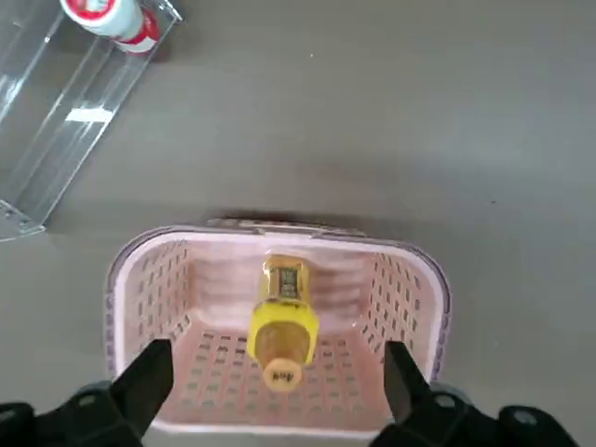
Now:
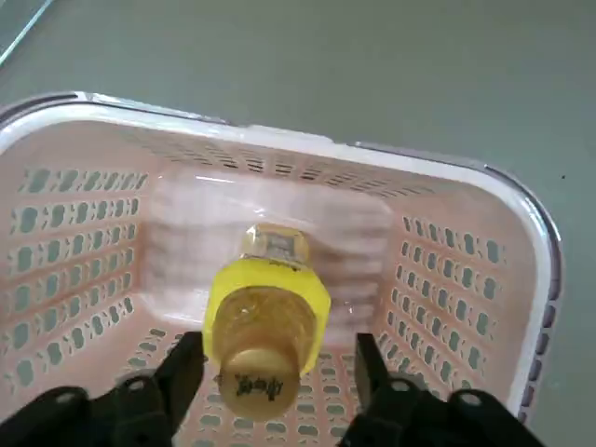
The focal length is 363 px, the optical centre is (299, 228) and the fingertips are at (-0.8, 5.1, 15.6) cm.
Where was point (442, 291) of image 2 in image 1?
[396, 301]
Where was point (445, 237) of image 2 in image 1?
[396, 267]
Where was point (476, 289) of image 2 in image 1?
[411, 303]
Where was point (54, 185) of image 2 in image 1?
[150, 263]
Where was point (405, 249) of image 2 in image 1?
[376, 267]
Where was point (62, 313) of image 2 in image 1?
[156, 333]
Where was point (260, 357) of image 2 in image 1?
[281, 362]
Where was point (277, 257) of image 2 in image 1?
[286, 296]
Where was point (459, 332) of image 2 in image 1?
[405, 330]
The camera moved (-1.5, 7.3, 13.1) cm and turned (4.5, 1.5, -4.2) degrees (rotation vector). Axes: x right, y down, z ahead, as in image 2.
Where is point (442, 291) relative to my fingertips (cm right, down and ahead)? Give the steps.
Match in image 1: (396, 301)
Lens distortion: small
With the camera's turn undone = (396, 301) rotated by (-4.5, -1.5, 4.2) degrees = (381, 337)
Shift in x = 381 − 442 = -61 px
Pixels from centre = 381 − 299 = 82 px
Depth = (focal length × move right − pixels from centre × move ahead) ÷ shift = (363 × (-1.5) − 82 × 13.1) ÷ (-61) = (-544.5 − 1074.2) ÷ (-61) = -1618.7 ÷ (-61) = 26.5 cm
Right of the camera = (x − centre x) × depth ÷ focal length = (442 − 299) × 26.5 ÷ 363 = 10.4 cm
Down from the camera = (y − centre y) × depth ÷ focal length = (291 − 228) × 26.5 ÷ 363 = 4.6 cm
From the fingertips = (right, down, depth) − fingertips = (10.4, 4.6, 26.5) − (-0.8, 5.1, 15.6) = (11.2, -0.5, 10.9) cm
If I closed now, would that point be between the fingertips? no
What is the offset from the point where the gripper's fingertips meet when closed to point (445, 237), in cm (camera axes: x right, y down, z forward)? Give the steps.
Match in image 1: (396, 267)
Lens distortion: small
With the camera's turn undone = (396, 267) rotated by (-4.5, -1.5, 4.2) degrees = (383, 303)
Shift in y = 303 − 237 = 66 px
Pixels from centre = 303 − 228 = 75 px
Depth = (focal length × move down − pixels from centre × move ahead) ÷ shift = (363 × 7.3 − 75 × 13.1) ÷ 66 = (2649.9 − 982.5) ÷ 66 = 1667.4 ÷ 66 = 25.3 cm
Right of the camera = (x − centre x) × depth ÷ focal length = (445 − 299) × 25.3 ÷ 363 = 10.2 cm
Down from the camera = (y − centre y) × depth ÷ focal length = (237 − 228) × 25.3 ÷ 363 = 0.6 cm
From the fingertips = (right, down, depth) − fingertips = (10.2, 0.6, 25.3) − (-0.8, 5.1, 15.6) = (11.0, -4.5, 9.7) cm
If I closed now, would that point be between the fingertips? no
